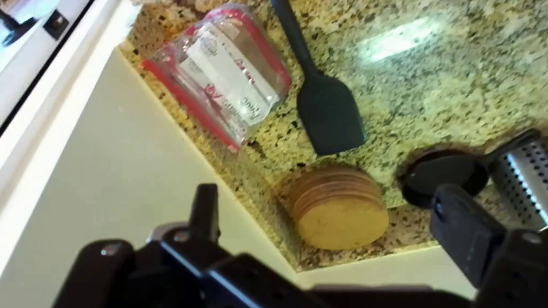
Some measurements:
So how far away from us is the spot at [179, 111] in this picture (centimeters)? 55.7 centimeters
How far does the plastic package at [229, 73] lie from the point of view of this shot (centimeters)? 54.1 centimeters
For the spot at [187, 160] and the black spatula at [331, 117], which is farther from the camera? the black spatula at [331, 117]
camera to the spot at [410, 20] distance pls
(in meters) 0.571 meters
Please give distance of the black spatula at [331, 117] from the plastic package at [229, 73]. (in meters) 0.210 meters
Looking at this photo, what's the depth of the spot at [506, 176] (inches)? 28.4 inches
